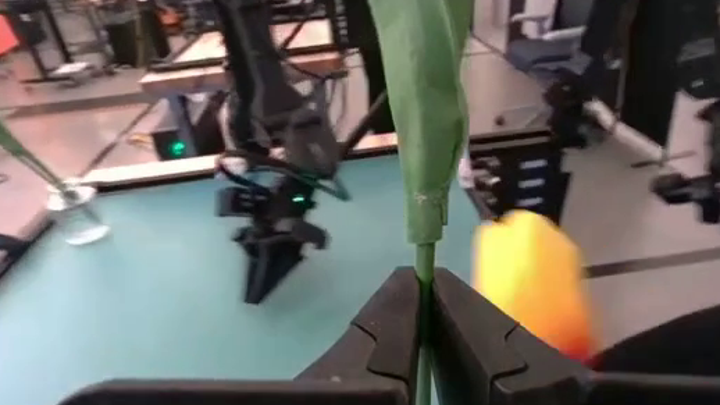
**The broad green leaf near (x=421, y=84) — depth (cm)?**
about 9.3 centimetres

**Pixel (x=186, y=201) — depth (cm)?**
about 84.2 centimetres

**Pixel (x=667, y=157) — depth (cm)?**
about 253.6 centimetres

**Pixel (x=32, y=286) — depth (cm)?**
about 67.0 centimetres

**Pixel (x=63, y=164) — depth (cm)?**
about 336.0 centimetres

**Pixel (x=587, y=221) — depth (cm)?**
about 207.1 centimetres

